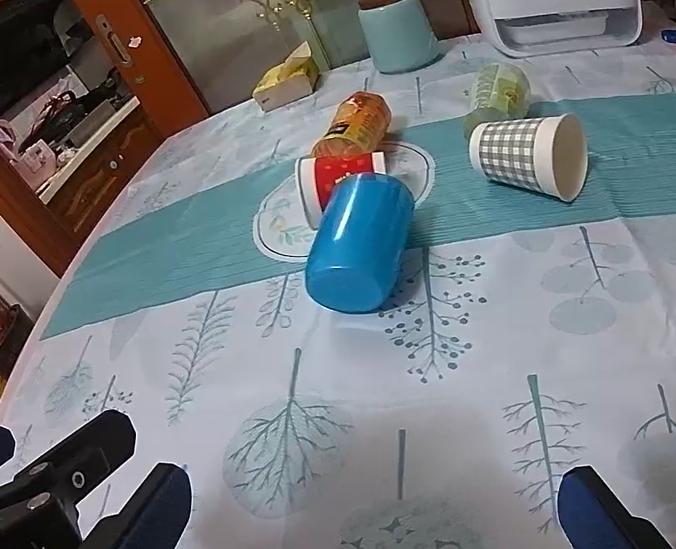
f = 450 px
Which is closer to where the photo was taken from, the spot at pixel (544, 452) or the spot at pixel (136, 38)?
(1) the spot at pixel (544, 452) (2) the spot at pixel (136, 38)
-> 1
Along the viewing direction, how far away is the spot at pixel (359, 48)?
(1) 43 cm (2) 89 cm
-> 2
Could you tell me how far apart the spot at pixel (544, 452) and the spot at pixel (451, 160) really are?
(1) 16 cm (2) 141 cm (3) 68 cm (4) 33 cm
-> 4
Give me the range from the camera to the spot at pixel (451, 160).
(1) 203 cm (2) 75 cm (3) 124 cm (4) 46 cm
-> 4
